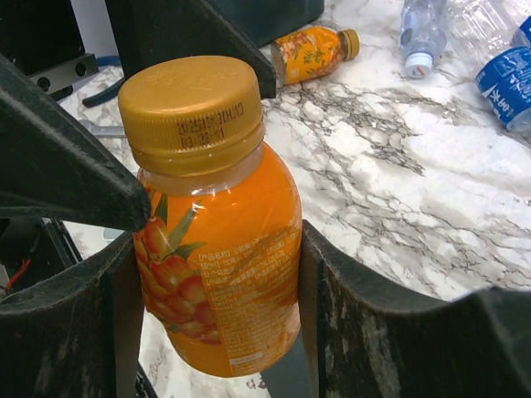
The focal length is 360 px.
- Compared with 2.2 in, is the white cap near column 418, row 62 narrower?
[A] Yes
[B] No
- [A]
- which direction does the white cap near column 418, row 62 need to be dragged to reach the orange juice bottle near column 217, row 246, right or left?
[A] left
[B] right
- [A]
- To land on the orange juice bottle, should the white cap near column 418, row 62 move up or down on screen?
[A] up
[B] down
- [B]
- When the orange juice bottle is moved over to the white cap near column 418, row 62, does it end up farther from the camera or closer to it?
[A] closer
[B] farther
- [B]
